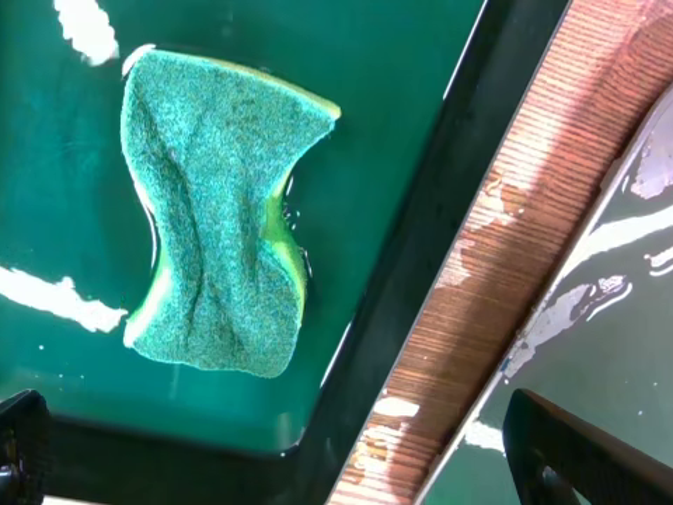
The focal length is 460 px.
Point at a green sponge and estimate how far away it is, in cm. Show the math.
Position in the image: (215, 211)
Edge pixels: (182, 363), (237, 65)
Span in the image = sqrt((237 - 182)^2 + (363 - 65)^2) = 303 px
Physical span ≈ 11.0 cm
Depth = focal length * physical span / span in the image = 460 * 11.0 / 303 = 16.7 cm
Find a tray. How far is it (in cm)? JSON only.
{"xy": [670, 323], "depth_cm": 22.6}
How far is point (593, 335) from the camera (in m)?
0.23
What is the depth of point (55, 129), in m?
0.17
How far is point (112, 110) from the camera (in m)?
0.17
